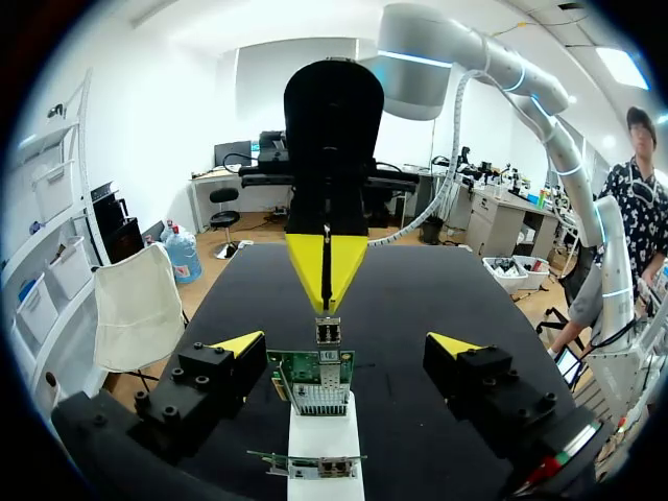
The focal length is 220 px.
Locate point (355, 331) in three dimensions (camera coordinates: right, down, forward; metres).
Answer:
(0.018, 0.124, 0.345)

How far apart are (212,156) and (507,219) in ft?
11.696

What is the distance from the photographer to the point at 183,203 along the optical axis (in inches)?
79.75

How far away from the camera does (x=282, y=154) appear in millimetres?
152

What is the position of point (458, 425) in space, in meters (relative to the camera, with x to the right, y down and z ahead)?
(0.148, 0.219, 0.190)

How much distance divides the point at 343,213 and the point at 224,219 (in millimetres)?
2058

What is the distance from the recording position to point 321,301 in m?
0.106

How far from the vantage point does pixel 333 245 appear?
119 millimetres

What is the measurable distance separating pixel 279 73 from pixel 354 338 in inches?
125.04

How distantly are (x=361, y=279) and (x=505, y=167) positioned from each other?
3.015 meters

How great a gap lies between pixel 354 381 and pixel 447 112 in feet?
10.528

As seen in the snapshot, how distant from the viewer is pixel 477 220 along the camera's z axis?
173.0 centimetres

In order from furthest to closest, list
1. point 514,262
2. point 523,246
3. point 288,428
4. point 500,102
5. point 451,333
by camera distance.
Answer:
point 500,102
point 523,246
point 514,262
point 451,333
point 288,428

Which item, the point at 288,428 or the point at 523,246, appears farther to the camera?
the point at 523,246

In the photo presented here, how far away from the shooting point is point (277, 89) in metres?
2.176

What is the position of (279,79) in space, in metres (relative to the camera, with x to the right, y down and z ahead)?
(-0.852, -2.302, 2.103)

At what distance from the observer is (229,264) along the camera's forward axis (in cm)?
49.6

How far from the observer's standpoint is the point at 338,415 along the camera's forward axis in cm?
20.7

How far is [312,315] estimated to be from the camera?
1.220ft

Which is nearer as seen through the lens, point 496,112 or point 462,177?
point 462,177

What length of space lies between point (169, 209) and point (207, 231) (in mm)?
723

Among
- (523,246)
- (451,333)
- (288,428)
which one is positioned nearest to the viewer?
(288,428)

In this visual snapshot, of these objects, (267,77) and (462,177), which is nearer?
(462,177)
